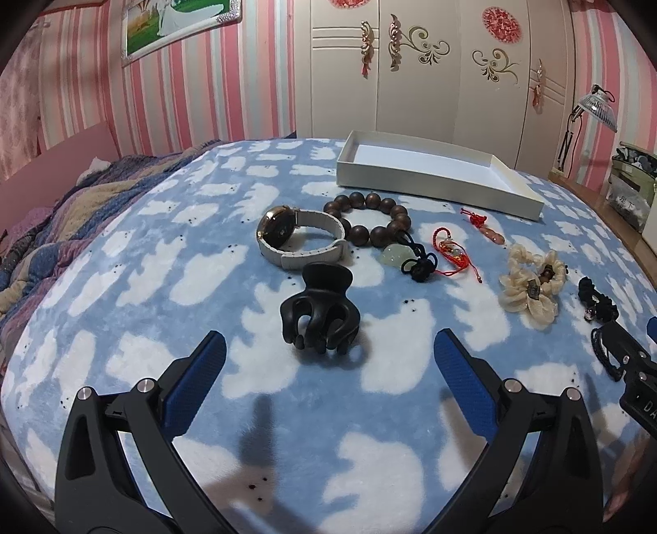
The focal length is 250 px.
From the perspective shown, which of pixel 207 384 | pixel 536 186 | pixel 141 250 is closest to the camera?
pixel 207 384

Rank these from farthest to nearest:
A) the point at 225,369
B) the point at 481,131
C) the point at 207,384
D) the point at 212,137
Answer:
the point at 212,137 > the point at 481,131 > the point at 225,369 > the point at 207,384

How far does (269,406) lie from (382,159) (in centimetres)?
44.1

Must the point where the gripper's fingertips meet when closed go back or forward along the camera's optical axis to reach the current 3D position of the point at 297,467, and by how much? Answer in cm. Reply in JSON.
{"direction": "back", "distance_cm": 3.4}

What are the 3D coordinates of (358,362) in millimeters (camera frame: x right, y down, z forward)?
(19, 62, 148)

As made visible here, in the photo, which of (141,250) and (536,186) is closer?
(141,250)

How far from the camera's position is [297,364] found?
14.7cm

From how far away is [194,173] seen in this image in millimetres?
399

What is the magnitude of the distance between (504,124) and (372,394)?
56.18 inches

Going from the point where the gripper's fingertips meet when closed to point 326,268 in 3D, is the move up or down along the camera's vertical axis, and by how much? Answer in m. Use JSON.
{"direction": "up", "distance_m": 0.032}

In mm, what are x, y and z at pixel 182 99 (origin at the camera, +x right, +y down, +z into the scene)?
(-1226, -1372, 1539)

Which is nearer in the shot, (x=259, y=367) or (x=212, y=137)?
(x=259, y=367)

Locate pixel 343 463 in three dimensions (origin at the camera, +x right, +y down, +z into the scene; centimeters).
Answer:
(0.7, 10.2, 9.9)

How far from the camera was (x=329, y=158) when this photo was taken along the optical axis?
0.44 m

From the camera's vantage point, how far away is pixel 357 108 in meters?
1.05

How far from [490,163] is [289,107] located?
1.57 m

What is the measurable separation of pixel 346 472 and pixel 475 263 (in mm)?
211

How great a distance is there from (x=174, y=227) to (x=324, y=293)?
0.22 metres

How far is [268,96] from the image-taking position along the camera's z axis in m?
1.54

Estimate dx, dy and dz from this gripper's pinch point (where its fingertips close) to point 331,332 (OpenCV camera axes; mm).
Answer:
(2, 4, 7)

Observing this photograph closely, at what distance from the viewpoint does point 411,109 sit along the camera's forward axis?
1012 mm

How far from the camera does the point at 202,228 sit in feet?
0.85

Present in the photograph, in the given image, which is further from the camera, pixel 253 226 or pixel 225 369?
pixel 253 226

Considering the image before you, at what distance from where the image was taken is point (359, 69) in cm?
91.9

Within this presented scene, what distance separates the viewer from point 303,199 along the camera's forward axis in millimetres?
307

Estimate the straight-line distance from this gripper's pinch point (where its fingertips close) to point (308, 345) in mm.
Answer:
19

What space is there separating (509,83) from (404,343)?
4.673 ft
